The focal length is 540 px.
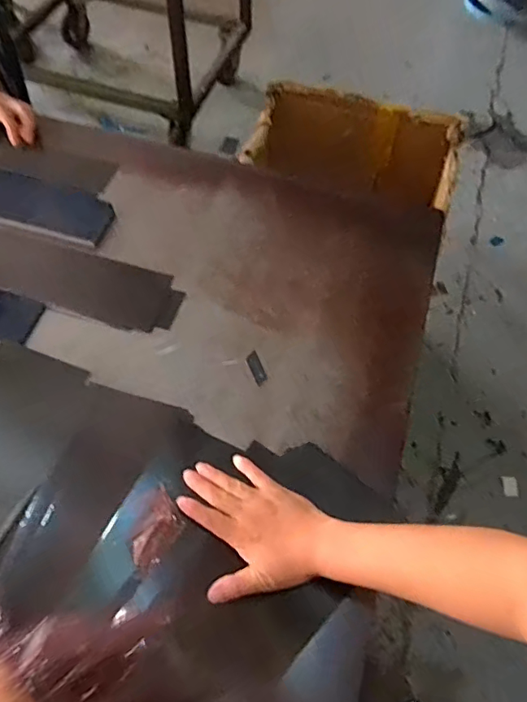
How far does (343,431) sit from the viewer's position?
0.62m

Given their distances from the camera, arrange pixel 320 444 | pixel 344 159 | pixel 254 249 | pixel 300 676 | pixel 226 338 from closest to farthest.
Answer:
pixel 300 676, pixel 320 444, pixel 226 338, pixel 254 249, pixel 344 159

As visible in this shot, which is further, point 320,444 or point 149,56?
point 149,56

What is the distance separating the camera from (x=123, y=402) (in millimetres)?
622

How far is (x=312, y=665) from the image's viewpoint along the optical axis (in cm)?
50.2

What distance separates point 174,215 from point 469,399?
1.14m

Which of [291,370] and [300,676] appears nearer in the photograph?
[300,676]

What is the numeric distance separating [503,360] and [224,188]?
1.25m

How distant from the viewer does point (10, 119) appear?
2.694ft

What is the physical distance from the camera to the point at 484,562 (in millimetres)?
394

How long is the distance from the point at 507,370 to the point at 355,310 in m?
1.17

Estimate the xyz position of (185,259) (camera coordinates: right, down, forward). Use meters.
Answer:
(-0.107, -0.125, 0.735)

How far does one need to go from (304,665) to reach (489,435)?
1192 millimetres

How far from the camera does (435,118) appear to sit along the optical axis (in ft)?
3.86

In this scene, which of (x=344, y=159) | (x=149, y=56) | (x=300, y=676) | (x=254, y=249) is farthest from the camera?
(x=149, y=56)

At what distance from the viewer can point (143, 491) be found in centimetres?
55.7

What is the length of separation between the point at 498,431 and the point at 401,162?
0.81 meters

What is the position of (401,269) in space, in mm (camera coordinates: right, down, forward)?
(189, -112, 743)

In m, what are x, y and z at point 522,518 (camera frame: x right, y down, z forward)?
(0.680, 0.442, 1.404)

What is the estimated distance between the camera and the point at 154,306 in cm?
70.4

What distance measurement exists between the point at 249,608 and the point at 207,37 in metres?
2.37

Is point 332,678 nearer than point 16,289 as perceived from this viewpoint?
Yes

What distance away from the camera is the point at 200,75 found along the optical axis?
2.32m
